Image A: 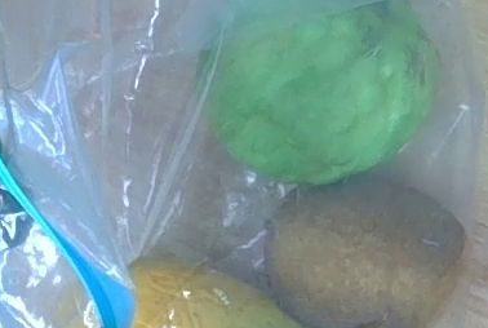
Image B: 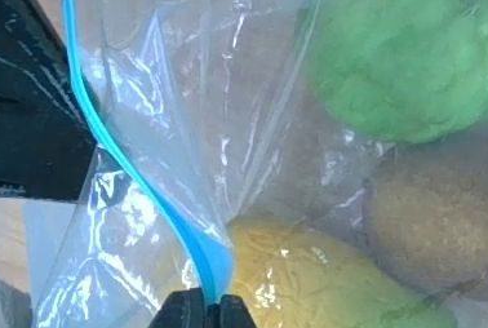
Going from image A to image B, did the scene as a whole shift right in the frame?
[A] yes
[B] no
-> [A] yes
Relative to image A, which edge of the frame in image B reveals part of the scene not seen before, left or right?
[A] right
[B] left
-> [B] left
